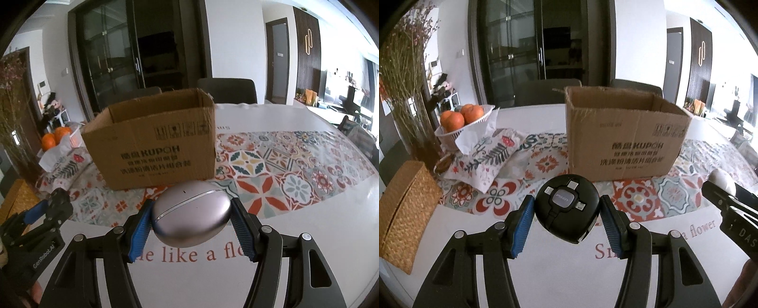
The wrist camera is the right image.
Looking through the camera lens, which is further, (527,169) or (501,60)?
(501,60)

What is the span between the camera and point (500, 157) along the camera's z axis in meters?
0.30

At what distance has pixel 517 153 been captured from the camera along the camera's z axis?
1.211 feet

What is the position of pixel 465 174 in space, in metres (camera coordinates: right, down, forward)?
(-0.213, 0.027, 0.253)

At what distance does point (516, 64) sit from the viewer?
1270 millimetres

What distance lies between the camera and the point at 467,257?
4.7 cm

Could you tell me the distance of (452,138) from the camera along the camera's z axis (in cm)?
36.0

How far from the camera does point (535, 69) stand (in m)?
1.32

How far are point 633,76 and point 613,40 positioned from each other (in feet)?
1.43

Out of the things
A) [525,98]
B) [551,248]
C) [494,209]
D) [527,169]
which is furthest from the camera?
[525,98]

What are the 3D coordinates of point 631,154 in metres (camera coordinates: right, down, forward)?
(0.113, -0.012, 0.236)

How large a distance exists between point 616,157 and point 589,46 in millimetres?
1592

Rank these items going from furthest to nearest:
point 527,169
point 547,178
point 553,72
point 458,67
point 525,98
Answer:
point 553,72, point 458,67, point 525,98, point 527,169, point 547,178

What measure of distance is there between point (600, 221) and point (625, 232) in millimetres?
162

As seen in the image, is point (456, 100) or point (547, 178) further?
point (456, 100)

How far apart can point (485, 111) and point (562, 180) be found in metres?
0.56

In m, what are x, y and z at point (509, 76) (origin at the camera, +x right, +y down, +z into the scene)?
(-0.658, -0.967, 1.364)

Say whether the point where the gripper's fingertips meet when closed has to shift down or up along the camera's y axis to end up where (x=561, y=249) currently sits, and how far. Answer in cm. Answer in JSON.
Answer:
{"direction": "down", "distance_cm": 9.4}

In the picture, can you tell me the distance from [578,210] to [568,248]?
127mm

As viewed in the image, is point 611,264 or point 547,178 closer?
point 611,264

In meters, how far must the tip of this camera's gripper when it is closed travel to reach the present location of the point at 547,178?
0.17

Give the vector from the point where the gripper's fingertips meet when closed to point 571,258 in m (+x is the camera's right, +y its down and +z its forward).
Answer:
(0.006, 0.104, 0.043)

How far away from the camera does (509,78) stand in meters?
1.38

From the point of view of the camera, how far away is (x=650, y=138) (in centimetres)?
21.4

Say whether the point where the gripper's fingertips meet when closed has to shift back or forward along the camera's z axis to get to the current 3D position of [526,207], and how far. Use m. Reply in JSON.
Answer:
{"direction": "back", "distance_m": 0.036}

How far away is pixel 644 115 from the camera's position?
7.33 inches

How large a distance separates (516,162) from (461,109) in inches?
13.03
